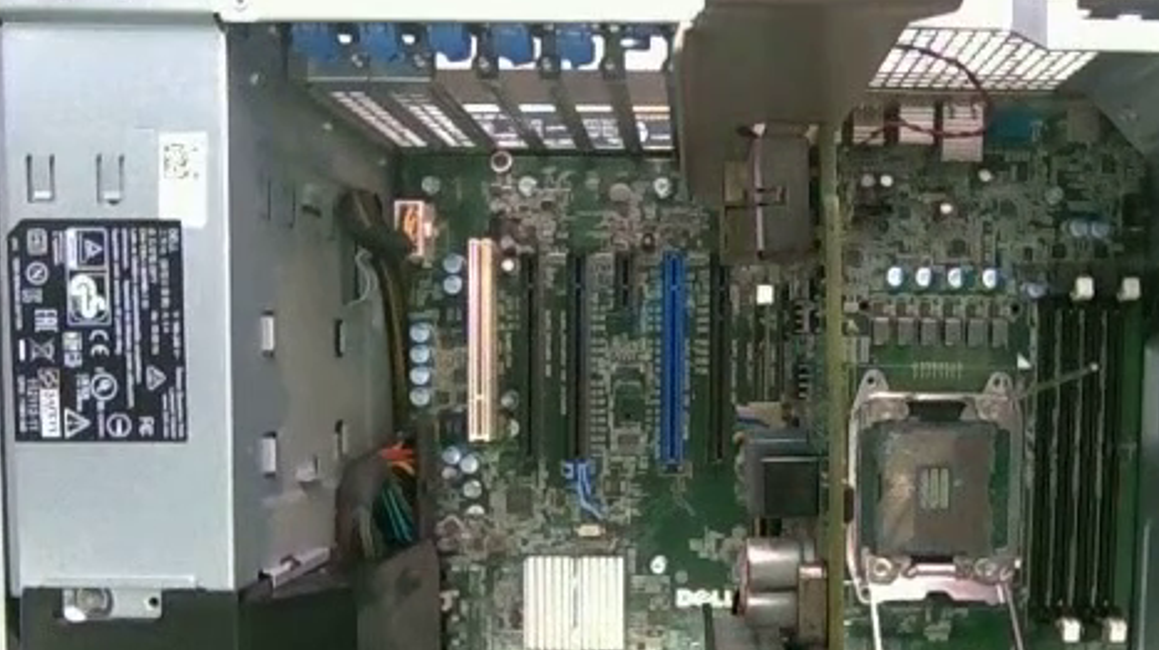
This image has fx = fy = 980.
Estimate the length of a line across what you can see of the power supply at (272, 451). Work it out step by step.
True span ≈ 15.0 cm
Edge pixels: (6, 472), (417, 441)
Apparent span = sqrt((417 - 6)^2 + (472 - 441)^2) = 412 px
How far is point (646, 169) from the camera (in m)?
0.422
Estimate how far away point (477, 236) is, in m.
0.423
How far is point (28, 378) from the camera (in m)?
0.278
